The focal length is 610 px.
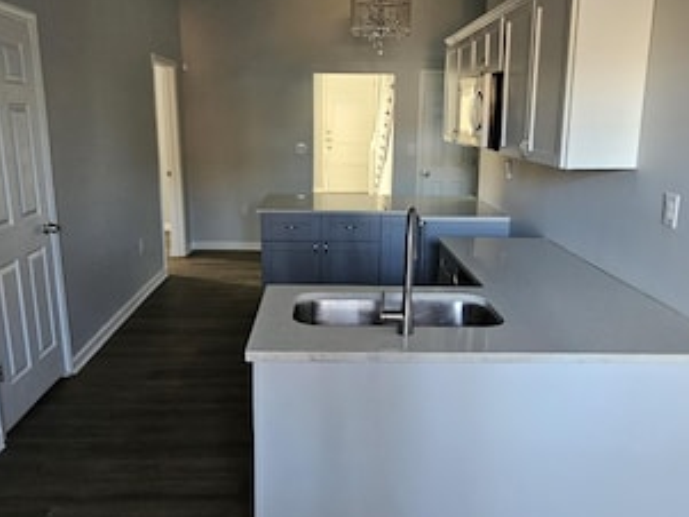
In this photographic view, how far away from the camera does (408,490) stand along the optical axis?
73.4 inches

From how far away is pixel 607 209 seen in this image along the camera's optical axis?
2677 millimetres

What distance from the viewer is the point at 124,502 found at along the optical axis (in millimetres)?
2385

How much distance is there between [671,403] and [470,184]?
5058 millimetres

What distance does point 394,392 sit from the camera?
1.79m

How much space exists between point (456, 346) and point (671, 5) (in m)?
1.46

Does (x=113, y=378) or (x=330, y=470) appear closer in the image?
(x=330, y=470)

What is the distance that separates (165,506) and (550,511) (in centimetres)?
142

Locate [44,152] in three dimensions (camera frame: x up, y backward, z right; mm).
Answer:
(554, -3217, -1563)

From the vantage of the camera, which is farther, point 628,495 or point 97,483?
point 97,483

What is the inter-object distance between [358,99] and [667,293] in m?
6.57

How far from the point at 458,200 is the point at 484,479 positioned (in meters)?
3.21

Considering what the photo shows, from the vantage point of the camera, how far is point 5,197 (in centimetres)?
286

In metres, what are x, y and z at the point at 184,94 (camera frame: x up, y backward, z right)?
(1.71, -6.46, -1.68)

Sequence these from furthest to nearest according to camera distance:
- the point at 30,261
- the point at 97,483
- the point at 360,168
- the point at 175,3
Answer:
the point at 360,168 > the point at 175,3 > the point at 30,261 > the point at 97,483

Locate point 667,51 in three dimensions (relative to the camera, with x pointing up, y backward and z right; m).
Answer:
(0.74, -2.19, 1.15)

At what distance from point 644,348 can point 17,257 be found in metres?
2.75

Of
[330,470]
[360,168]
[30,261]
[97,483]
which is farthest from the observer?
[360,168]

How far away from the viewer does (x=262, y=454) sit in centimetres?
182

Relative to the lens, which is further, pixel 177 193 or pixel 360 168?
pixel 360 168

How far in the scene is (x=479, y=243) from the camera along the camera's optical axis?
130 inches

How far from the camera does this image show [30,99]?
122 inches

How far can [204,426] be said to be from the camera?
9.76 ft
